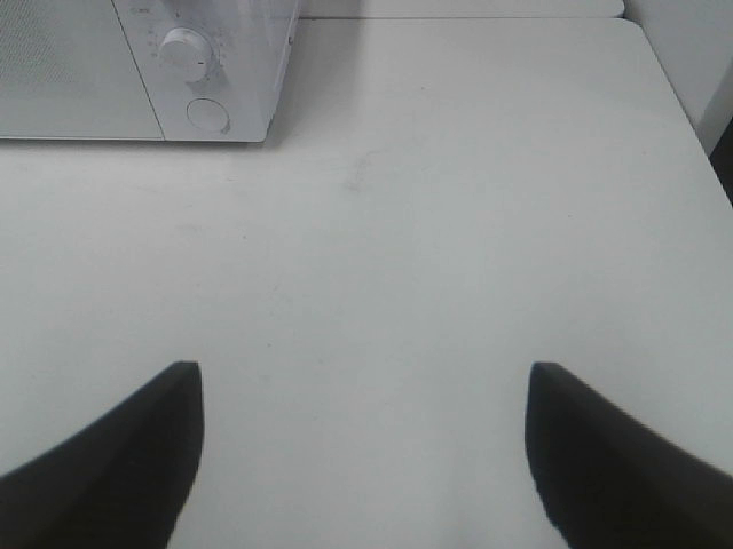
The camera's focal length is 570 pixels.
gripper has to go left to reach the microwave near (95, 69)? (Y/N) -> Y
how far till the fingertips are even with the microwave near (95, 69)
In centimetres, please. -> 39.4 cm
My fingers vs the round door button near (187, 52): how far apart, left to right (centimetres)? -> left 12.7 cm
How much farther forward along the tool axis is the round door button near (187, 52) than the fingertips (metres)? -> 0.359 m
